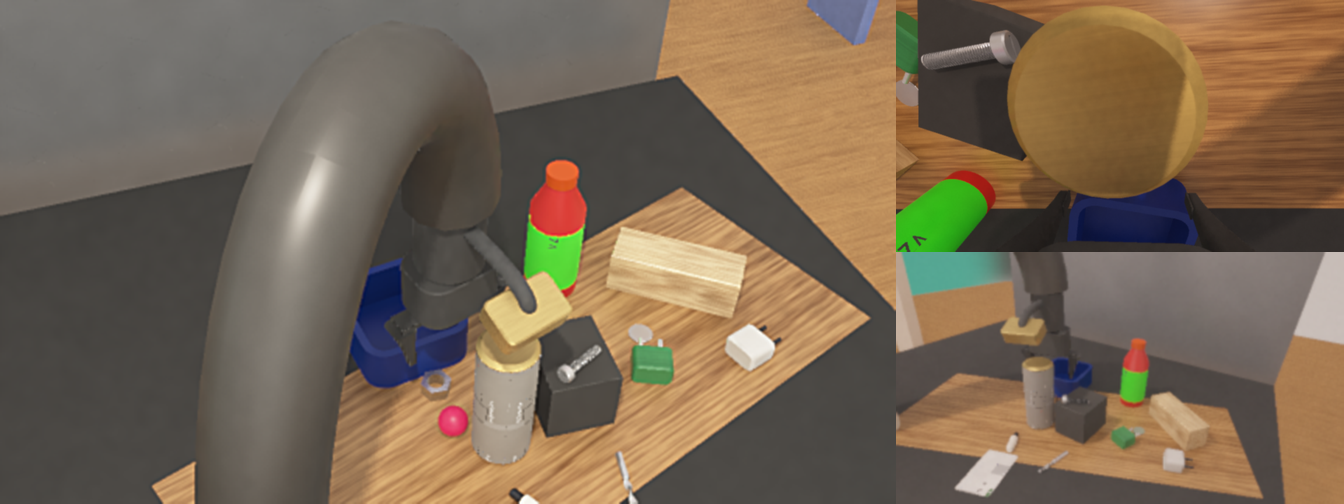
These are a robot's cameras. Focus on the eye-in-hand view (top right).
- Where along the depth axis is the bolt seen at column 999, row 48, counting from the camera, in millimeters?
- 101 mm
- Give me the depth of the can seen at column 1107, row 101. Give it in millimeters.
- 53 mm
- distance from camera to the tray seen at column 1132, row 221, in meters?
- 0.238 m
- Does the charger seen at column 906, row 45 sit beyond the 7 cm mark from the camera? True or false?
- true
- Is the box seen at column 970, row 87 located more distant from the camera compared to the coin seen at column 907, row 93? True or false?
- false
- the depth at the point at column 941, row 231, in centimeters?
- 17.6 cm
